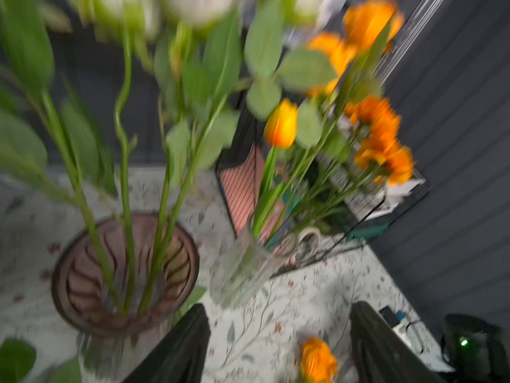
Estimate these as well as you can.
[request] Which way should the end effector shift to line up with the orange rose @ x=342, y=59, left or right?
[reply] Right
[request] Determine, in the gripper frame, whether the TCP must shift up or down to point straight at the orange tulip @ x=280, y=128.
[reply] Up
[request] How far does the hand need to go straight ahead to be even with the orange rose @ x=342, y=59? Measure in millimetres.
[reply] 204 mm
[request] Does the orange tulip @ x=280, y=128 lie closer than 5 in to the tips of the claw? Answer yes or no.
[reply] No
